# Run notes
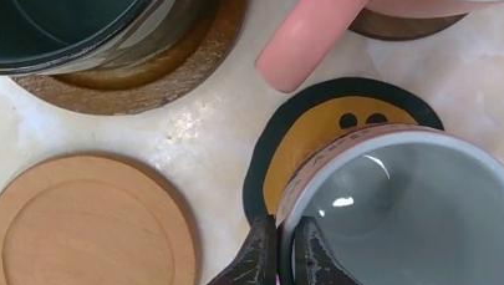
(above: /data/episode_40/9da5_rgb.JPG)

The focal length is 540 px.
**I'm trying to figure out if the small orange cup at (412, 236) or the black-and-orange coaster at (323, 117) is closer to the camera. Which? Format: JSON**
{"result": "small orange cup"}

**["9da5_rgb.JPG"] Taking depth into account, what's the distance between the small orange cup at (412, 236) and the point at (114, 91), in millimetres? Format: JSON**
{"result_mm": 127}

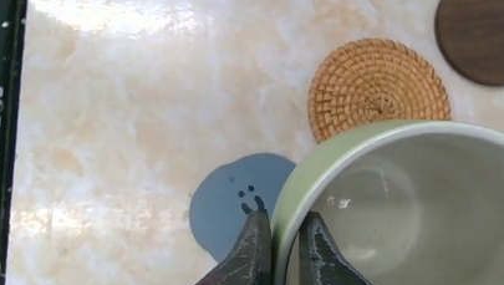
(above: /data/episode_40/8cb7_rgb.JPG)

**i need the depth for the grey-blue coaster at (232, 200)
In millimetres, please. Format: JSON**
{"result_mm": 358}

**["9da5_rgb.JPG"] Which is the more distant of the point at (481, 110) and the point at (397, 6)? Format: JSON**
{"result": "point at (481, 110)"}

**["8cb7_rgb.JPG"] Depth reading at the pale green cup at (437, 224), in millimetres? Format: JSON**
{"result_mm": 170}

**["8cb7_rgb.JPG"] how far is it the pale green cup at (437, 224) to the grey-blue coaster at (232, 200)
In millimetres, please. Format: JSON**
{"result_mm": 201}

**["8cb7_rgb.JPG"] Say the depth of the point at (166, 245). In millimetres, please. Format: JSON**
{"result_mm": 349}

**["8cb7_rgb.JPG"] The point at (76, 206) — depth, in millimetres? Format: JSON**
{"result_mm": 347}

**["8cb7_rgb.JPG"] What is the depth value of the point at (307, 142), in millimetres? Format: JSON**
{"result_mm": 374}

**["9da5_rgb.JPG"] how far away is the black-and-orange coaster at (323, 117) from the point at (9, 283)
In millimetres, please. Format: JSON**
{"result_mm": 149}

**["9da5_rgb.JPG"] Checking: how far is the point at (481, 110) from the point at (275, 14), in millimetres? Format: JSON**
{"result_mm": 97}

